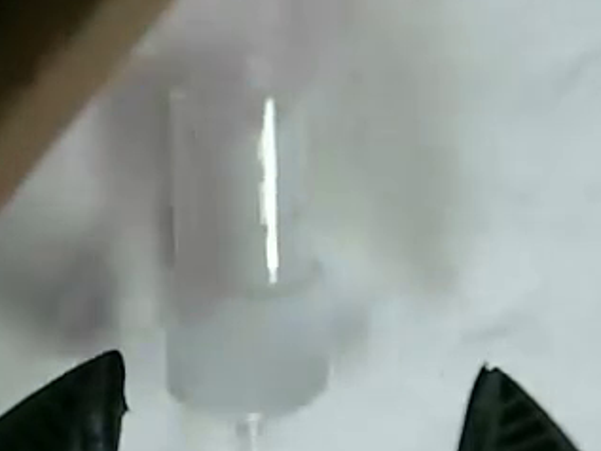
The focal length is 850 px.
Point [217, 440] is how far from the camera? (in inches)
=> 6.2
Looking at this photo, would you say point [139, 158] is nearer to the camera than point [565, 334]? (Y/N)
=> Y
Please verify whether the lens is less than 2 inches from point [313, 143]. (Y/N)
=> N
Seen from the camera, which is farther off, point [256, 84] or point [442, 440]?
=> point [442, 440]
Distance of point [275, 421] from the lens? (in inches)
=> 6.2
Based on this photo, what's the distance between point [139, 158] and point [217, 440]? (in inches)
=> 2.2
